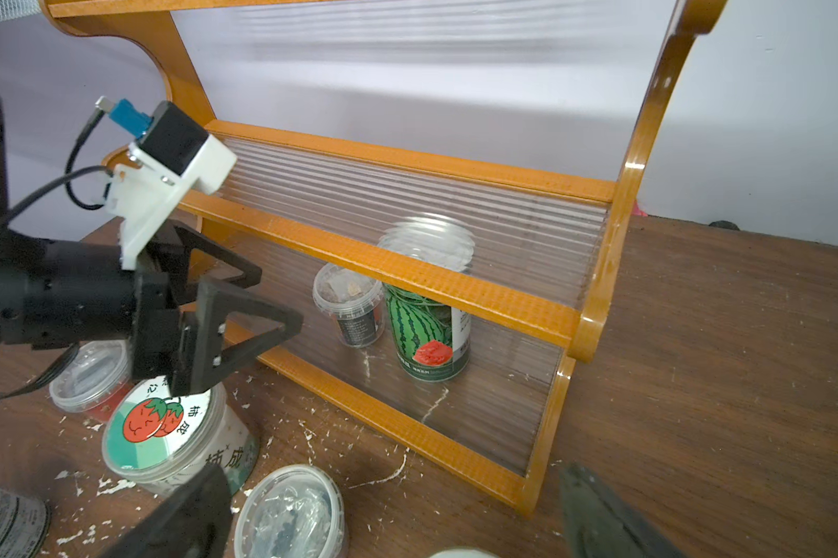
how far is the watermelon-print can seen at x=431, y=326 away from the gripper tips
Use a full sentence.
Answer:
The watermelon-print can seen at x=431, y=326 is located 0.182 m from the end effector's fingertips.
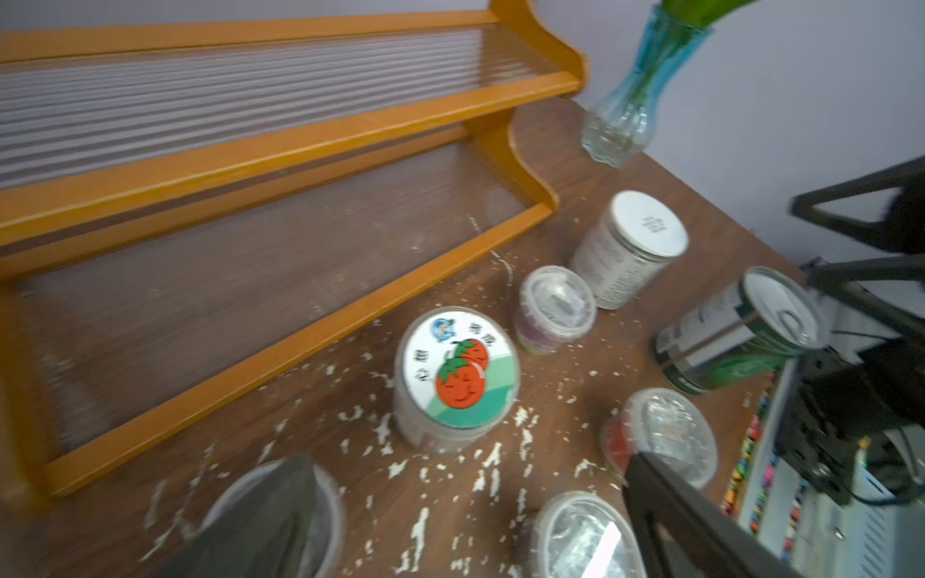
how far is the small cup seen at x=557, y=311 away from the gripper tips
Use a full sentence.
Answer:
The small cup seen at x=557, y=311 is located 0.216 m from the end effector's fingertips.
